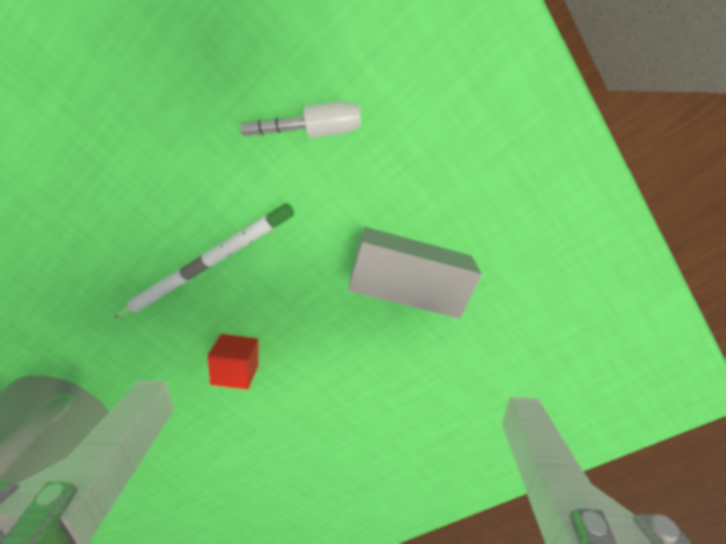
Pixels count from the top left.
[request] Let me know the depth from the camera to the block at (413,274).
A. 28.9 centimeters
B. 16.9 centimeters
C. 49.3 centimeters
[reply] B. 16.9 centimeters
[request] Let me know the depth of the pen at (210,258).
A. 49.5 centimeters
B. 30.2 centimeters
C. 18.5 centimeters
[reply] C. 18.5 centimeters
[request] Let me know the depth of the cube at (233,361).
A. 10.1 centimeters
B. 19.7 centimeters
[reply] B. 19.7 centimeters
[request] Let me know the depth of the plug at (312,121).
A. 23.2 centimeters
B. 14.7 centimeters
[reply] B. 14.7 centimeters
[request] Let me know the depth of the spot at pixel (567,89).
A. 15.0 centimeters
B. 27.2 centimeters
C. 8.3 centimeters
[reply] A. 15.0 centimeters
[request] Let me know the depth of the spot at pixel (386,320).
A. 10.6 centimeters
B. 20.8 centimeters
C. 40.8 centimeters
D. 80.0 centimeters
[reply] B. 20.8 centimeters
